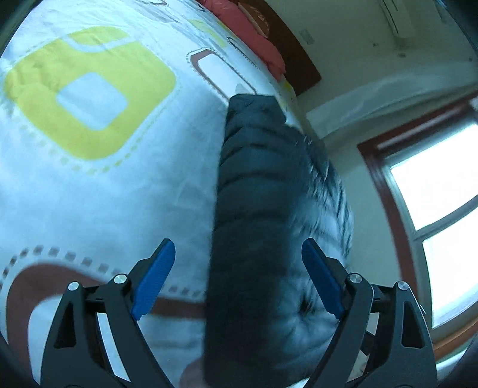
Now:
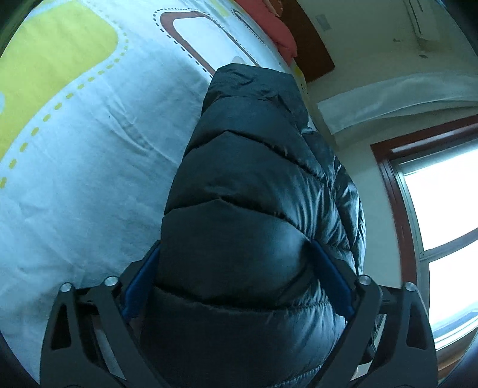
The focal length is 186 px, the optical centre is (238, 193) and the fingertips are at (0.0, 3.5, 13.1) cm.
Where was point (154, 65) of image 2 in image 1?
[198, 95]
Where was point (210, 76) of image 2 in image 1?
[227, 104]
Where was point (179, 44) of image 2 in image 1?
[206, 80]
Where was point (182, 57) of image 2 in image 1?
[210, 90]
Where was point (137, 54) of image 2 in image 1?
[189, 87]
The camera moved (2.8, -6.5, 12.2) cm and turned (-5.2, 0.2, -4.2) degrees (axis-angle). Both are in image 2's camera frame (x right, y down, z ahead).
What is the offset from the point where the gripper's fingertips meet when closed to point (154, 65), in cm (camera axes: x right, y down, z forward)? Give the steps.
Same point in image 1: (198, 95)
Lens distortion: too large to triangulate
Depth ~ 13.6 cm
Right of the camera ~ -8.3 cm
Down from the camera ~ -12.6 cm
From the fingertips = (right, down, depth) - fingertips = (-8.3, -12.6, 13.6) - (0.0, 3.5, 13.1) = (-8.3, -16.1, 0.5) cm
Would the fingertips close on that exact spot? no
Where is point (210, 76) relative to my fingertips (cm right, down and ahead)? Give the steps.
Same point in image 1: (227, 104)
Lens distortion: too large to triangulate
Depth ~ 21.0 cm
Right of the camera ~ -3.8 cm
Down from the camera ~ -15.6 cm
From the fingertips = (right, down, depth) - fingertips = (-3.8, -15.6, 21.0) - (0.0, 3.5, 13.1) = (-3.8, -19.1, 7.9) cm
Would the fingertips close on that exact spot? no
